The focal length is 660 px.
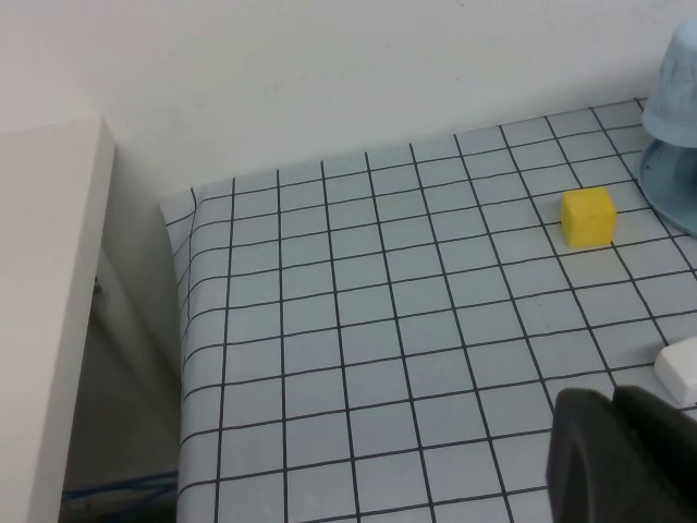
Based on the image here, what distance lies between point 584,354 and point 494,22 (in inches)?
13.38

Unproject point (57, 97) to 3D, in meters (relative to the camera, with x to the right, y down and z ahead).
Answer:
(-0.287, -0.166, 0.653)

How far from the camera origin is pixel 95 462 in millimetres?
1106

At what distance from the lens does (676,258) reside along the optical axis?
22.24 inches

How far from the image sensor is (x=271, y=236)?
66.0 cm

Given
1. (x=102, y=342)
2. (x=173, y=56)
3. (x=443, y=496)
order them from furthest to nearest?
(x=102, y=342) > (x=173, y=56) > (x=443, y=496)

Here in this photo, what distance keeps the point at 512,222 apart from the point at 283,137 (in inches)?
10.27

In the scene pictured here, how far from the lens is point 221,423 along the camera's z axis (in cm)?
51.5

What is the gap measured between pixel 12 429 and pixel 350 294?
28.2cm

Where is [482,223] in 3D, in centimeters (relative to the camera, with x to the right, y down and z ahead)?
(12.5, -4.1, 63.0)

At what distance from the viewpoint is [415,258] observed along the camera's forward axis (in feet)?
2.002

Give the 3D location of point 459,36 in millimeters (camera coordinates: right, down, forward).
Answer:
(107, -228, 658)

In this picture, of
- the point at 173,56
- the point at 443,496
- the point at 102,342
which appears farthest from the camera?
the point at 102,342

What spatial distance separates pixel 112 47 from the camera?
2.046 ft

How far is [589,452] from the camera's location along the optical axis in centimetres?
9.1

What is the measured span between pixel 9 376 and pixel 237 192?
1.075ft

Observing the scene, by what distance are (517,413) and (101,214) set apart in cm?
40.1

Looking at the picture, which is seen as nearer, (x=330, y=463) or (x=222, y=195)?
(x=330, y=463)

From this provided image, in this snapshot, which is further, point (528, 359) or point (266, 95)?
point (266, 95)

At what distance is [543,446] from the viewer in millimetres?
465

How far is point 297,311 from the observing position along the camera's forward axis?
0.585m

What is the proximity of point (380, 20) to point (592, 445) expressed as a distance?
60.4 centimetres

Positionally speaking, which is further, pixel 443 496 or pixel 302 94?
pixel 302 94
